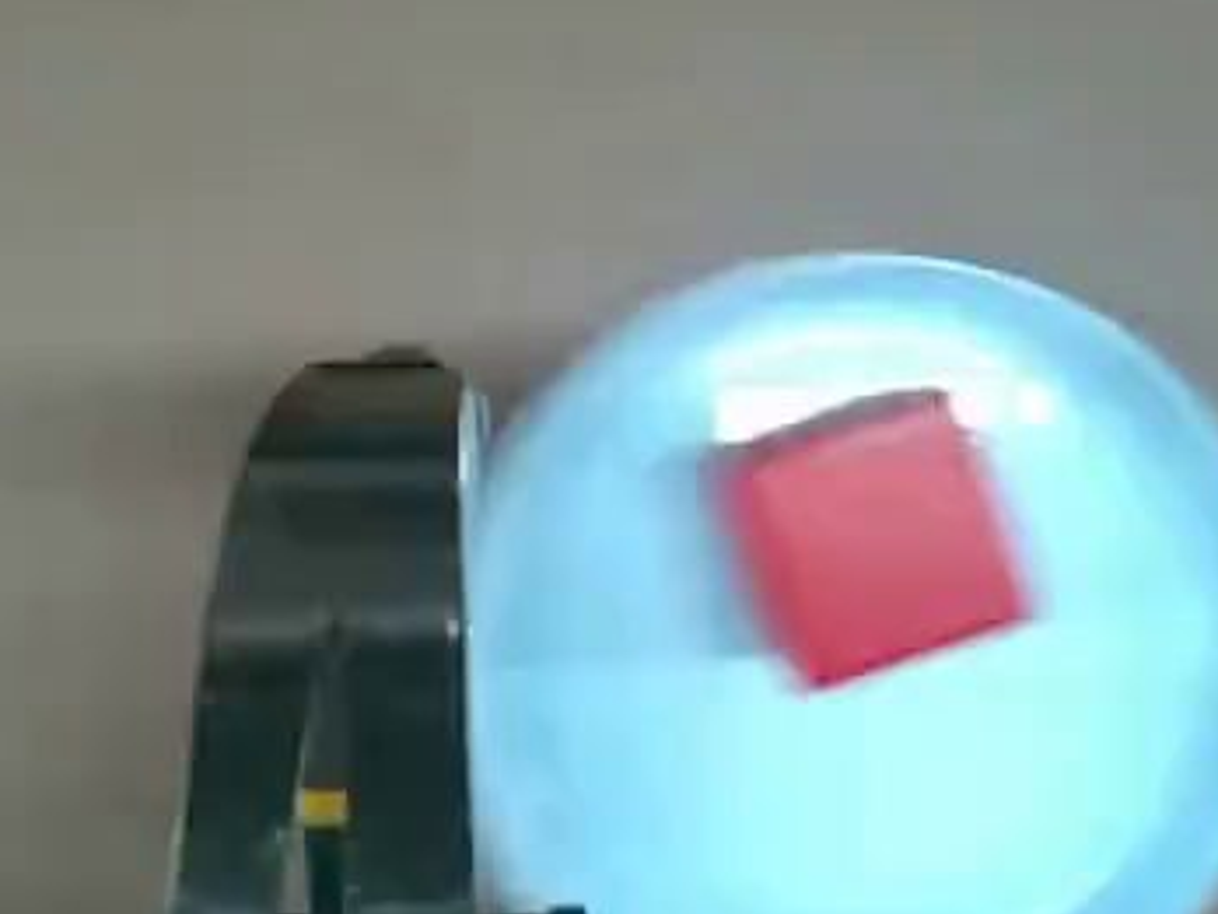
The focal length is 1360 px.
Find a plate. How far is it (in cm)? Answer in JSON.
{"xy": [925, 852], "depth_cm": 31.5}
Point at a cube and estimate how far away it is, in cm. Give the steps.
Pixel: (869, 537)
Edges: (739, 580), (995, 495)
Size in pixels = √((995 − 739)² + (580 − 495)²) = 270 px
True size ≈ 5.3 cm
Depth = focal length × true size ÷ size in pixels = 1360 × 5.3 ÷ 270 = 26.7 cm
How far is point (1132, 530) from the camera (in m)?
0.301
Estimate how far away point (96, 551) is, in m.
0.324
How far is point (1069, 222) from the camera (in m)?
0.299
